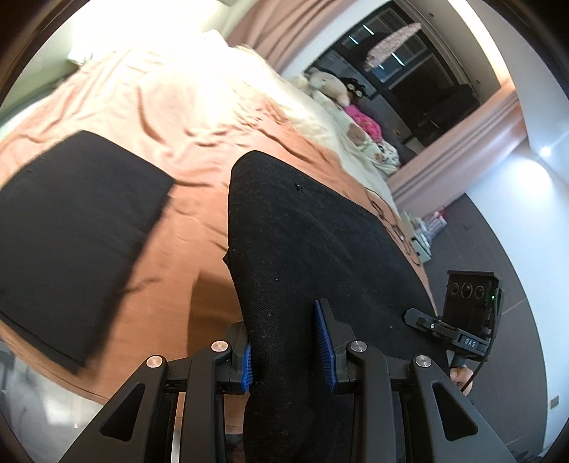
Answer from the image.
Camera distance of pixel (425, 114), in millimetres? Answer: 1727 mm
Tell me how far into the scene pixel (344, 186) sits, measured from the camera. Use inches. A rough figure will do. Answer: 32 in
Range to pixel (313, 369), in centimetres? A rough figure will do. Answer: 10 cm
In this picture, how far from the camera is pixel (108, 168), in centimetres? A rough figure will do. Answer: 19 cm
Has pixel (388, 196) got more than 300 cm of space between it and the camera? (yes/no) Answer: no
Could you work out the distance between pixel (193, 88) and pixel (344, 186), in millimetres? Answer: 640 mm
